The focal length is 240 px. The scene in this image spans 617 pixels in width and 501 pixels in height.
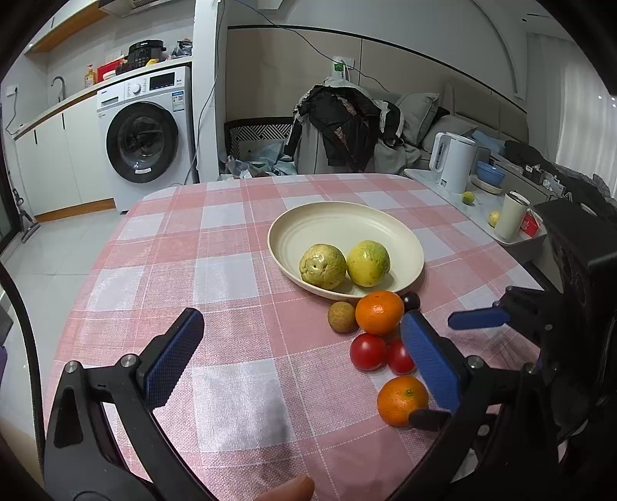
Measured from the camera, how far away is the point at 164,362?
0.07 metres

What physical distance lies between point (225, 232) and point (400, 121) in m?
1.55

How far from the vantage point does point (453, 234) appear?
0.45m

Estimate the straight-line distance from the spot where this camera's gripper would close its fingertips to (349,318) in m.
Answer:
0.13

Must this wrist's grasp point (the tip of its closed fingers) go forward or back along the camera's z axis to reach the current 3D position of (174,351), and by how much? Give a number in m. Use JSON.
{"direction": "back", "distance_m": 0.053}

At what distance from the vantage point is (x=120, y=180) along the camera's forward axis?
4.320 feet

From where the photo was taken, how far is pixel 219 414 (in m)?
0.17

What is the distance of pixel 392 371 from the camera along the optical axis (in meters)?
0.20

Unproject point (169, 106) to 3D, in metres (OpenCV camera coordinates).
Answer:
(-0.843, -0.856, 1.141)

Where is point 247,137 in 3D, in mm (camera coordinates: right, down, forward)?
(-495, -943, 1950)

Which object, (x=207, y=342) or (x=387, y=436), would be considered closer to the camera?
(x=387, y=436)

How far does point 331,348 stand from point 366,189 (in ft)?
1.51

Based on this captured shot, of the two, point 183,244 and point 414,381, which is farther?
point 183,244

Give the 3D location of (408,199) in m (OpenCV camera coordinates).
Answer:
(0.275, -0.112, 0.571)

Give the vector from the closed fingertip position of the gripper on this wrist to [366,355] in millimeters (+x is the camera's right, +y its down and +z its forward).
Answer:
(61, 72, 71)

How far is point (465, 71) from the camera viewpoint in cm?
172.7

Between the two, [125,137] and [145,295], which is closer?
[145,295]

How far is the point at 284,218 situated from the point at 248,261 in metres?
0.10

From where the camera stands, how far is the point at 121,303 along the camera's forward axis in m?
0.25

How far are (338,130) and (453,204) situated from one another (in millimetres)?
749

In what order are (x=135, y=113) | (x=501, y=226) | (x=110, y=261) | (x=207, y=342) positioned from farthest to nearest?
(x=135, y=113), (x=501, y=226), (x=110, y=261), (x=207, y=342)

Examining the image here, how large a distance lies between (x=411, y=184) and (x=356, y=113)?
815 millimetres

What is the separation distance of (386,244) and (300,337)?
0.24 meters

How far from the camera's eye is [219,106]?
1.41 m

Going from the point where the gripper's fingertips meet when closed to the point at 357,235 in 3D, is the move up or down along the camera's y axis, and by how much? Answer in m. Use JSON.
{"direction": "up", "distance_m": 0.047}

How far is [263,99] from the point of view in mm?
1785

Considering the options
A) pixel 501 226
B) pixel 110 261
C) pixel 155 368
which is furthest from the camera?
pixel 501 226
